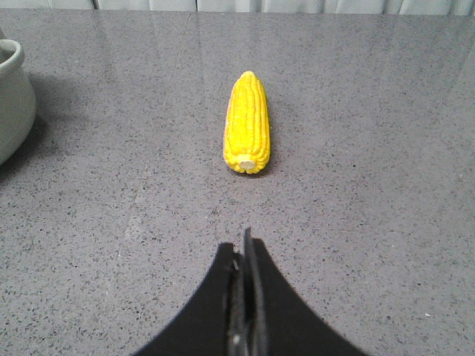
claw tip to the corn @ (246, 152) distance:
26.8 cm
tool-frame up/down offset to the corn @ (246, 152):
4.6 cm down
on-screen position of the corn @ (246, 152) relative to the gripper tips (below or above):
above
